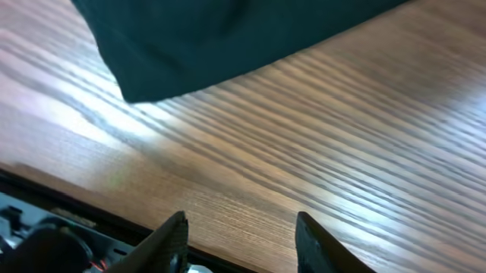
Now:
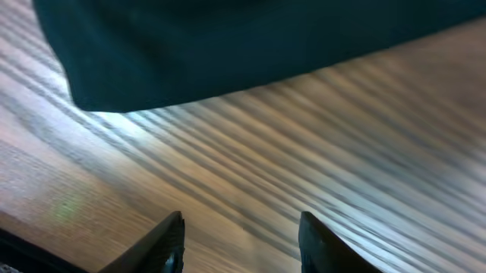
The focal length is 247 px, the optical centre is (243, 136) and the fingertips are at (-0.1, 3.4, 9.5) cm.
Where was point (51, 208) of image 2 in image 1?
[108, 177]
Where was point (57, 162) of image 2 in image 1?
[111, 143]
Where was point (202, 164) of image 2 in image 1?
[208, 132]
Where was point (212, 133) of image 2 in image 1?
[213, 110]
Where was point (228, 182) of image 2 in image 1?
[228, 142]
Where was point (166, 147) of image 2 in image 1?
[184, 123]
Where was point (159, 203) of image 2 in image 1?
[183, 164]
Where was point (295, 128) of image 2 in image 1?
[266, 101]
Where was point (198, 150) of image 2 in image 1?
[205, 123]
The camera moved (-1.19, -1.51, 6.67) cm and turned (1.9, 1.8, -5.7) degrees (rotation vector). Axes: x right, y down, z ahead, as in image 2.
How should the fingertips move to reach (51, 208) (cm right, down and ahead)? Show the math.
Match in image 1: (108, 177)
Lens distortion: small
With the camera's turn undone = (108, 177) rotated by (-1.9, -1.8, 5.7) degrees = (93, 172)
Shift in x = 93 − 51 = 42 px
Pixels from centre = 93 − 243 = -150 px
Depth = (focal length × move right − pixels from centre × move ahead) ÷ shift = (247 × (-1.19) − (-150) × 6.67) ÷ 42 = (-293.93 − (-1000.5)) ÷ 42 = 706.57 ÷ 42 = 16.8 cm
Right of the camera ≈ -13.3 cm
Down from the camera ≈ 4.9 cm
From the fingertips = (right, down, depth) − fingertips = (-13.3, 4.9, 16.8) − (-0.1, 3.4, 9.5) = (-13.2, 1.5, 7.3) cm
If I closed now, would that point be between the fingertips? no
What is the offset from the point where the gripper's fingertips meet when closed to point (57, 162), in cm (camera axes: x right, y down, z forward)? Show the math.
Match in image 1: (111, 143)
Lens distortion: small
With the camera's turn undone = (111, 143) rotated by (-1.9, -1.8, 5.7) degrees = (100, 138)
Shift in x = 100 − 57 = 43 px
Pixels from centre = 100 − 243 = -143 px
Depth = (focal length × move right − pixels from centre × move ahead) ÷ shift = (247 × (-1.19) − (-143) × 6.67) ÷ 43 = (-293.93 − (-953.81)) ÷ 43 = 659.88 ÷ 43 = 15.3 cm
Right of the camera ≈ -11.7 cm
Down from the camera ≈ 1.6 cm
From the fingertips = (right, down, depth) − fingertips = (-11.7, 1.6, 15.3) − (-0.1, 3.4, 9.5) = (-11.6, -1.8, 5.8) cm
If I closed now, would that point be between the fingertips? no
